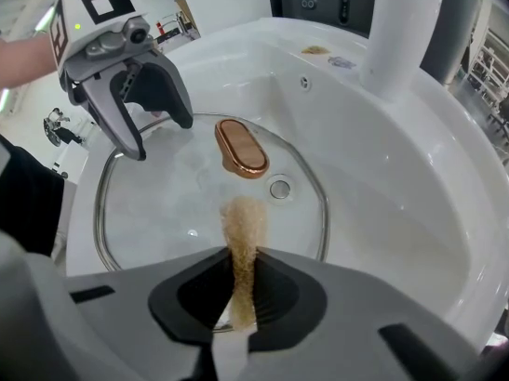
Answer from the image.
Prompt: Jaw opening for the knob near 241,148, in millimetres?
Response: 39 millimetres

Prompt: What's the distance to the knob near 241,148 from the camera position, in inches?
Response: 4.9 inches

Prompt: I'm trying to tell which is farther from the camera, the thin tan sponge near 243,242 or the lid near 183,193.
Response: the lid

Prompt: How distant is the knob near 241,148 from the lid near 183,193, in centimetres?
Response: 20.9 centimetres

